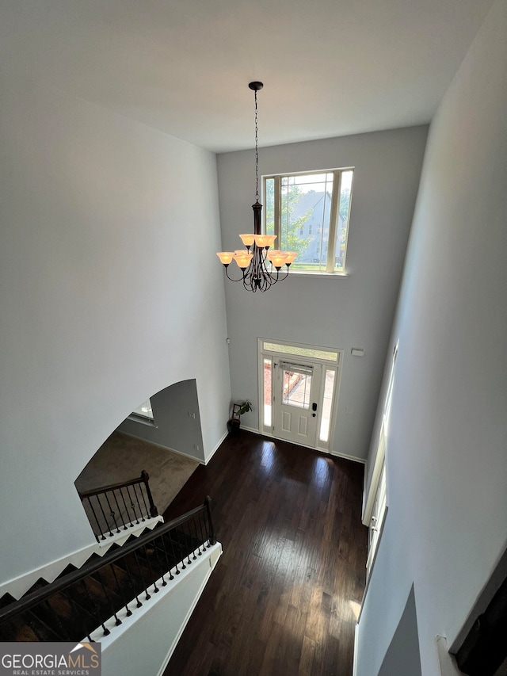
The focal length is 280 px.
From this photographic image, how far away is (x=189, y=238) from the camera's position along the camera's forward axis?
396 cm

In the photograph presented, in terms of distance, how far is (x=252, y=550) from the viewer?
3.80 metres

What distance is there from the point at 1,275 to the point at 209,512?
3164mm

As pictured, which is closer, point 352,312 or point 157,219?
point 157,219

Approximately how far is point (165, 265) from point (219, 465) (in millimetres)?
3666

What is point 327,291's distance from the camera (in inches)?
172

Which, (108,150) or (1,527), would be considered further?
(108,150)

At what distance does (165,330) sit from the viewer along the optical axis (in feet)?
12.2

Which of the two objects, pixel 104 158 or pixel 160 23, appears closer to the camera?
pixel 160 23

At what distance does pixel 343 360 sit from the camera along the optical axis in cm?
466

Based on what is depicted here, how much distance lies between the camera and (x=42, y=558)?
2.60 meters

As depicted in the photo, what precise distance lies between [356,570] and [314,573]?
1.73ft

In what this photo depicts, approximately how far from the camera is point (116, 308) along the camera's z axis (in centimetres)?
298

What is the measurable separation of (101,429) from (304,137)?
426 cm

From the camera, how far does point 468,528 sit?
0.87 meters

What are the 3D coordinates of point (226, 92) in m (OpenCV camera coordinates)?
(-0.22, -2.07, 2.37)

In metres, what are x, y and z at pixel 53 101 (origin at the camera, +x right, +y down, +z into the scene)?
(-1.55, -1.83, 2.18)

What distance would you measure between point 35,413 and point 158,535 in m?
1.55

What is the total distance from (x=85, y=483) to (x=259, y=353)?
3880 mm

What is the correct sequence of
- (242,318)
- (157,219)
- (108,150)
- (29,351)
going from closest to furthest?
(29,351)
(108,150)
(157,219)
(242,318)

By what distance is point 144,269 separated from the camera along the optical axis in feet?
10.8

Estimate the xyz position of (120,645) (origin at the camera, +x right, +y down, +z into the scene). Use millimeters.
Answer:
(-1050, 2417, 2213)

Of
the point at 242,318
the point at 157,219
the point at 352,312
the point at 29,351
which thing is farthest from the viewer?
the point at 242,318
